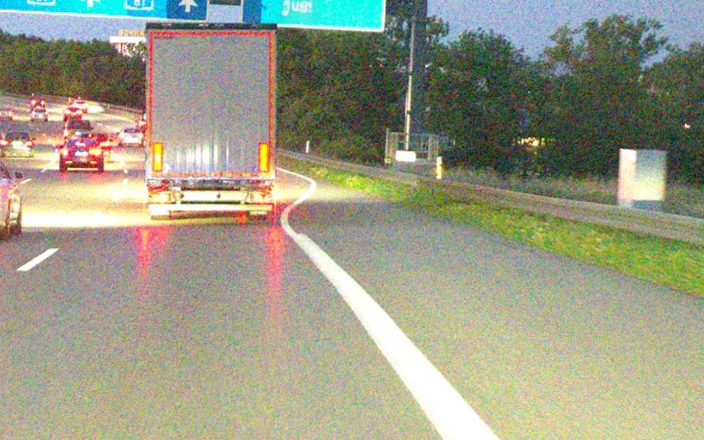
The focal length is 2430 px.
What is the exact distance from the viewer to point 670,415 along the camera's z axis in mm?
14207

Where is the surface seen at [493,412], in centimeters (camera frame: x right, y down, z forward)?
(82, 112, 1424)

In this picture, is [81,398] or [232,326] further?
[232,326]

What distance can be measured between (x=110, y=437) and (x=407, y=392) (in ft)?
10.1

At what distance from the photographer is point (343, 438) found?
13.0m

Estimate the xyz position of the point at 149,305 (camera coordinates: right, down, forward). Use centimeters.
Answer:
(-199, 83, 2381)

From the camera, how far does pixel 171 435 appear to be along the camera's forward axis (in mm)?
13061

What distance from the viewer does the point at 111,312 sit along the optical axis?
22.8 meters

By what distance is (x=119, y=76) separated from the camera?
45.8 meters

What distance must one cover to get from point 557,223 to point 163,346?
22.4 m

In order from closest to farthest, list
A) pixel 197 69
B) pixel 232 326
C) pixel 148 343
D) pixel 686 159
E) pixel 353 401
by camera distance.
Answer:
pixel 353 401 < pixel 148 343 < pixel 232 326 < pixel 686 159 < pixel 197 69

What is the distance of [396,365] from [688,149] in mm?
22124

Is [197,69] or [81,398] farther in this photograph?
[197,69]

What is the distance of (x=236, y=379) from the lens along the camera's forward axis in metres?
16.2

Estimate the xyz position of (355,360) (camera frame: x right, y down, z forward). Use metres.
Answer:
(0.02, 1.01, 17.64)

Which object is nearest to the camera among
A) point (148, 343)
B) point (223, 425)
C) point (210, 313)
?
point (223, 425)

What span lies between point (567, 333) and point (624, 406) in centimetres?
559

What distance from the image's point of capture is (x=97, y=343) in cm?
1900

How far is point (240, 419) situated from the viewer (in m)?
14.0

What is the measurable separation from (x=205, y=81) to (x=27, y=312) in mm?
23559

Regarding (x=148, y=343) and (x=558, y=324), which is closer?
(x=148, y=343)

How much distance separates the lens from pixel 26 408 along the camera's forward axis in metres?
14.3

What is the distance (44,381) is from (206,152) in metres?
30.1
